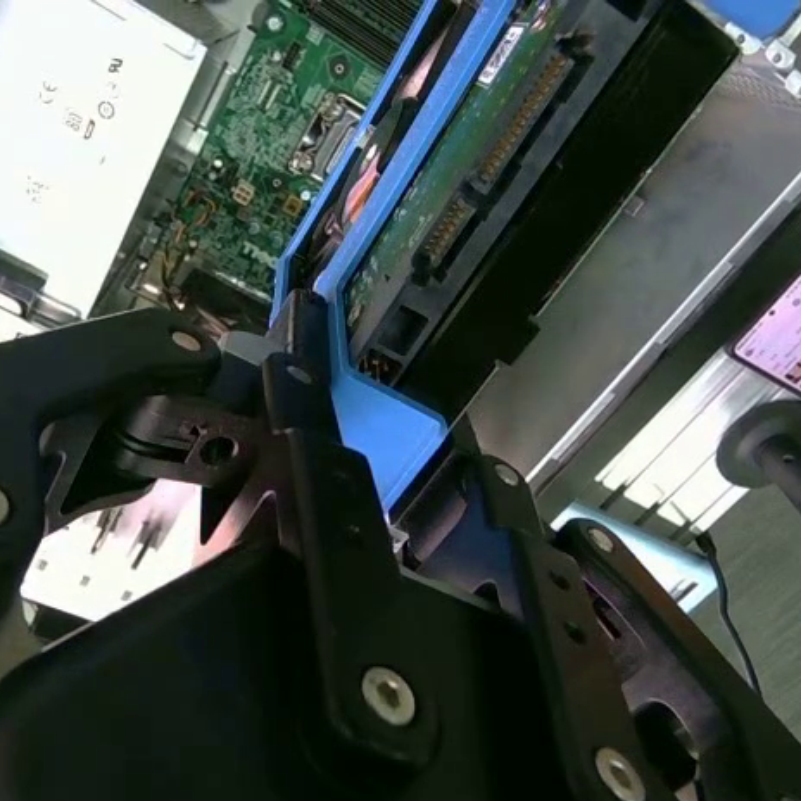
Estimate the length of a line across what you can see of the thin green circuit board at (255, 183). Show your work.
True size ≈ 15.7 cm
Endpoints: (212, 271), (329, 34)
Apparent size = sqrt((329 - 212)^2 + (271 - 34)^2) = 264 px
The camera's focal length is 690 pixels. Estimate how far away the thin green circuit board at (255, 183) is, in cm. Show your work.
Distance from the camera = focal length * true size / apparent size = 690 * 15.7 / 264 = 41.0 cm
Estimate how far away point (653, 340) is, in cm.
31.6
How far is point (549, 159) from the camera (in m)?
0.118
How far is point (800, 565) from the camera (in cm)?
176.2
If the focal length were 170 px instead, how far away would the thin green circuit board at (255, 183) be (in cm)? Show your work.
Distance from the camera = focal length * true size / apparent size = 170 * 15.7 / 264 = 10.1 cm
